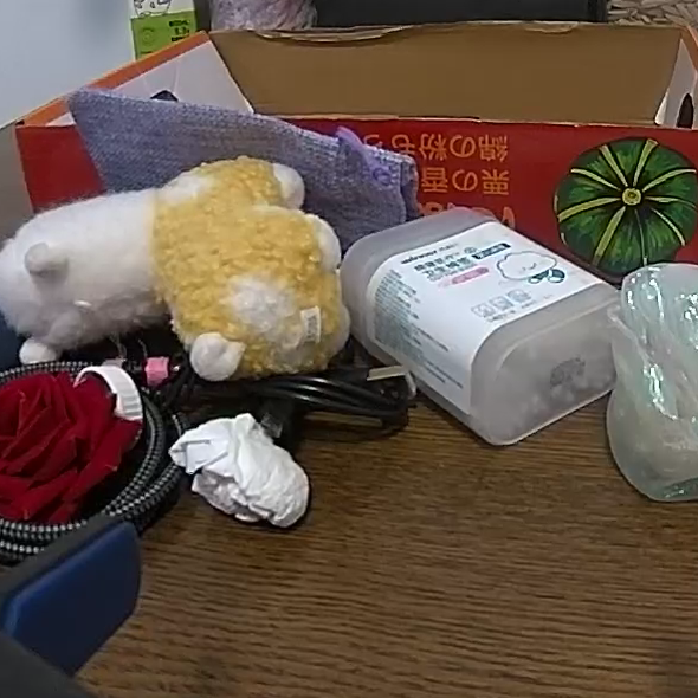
| the white tissue at pixel x=239, y=469 overall length | 3.9 cm. |
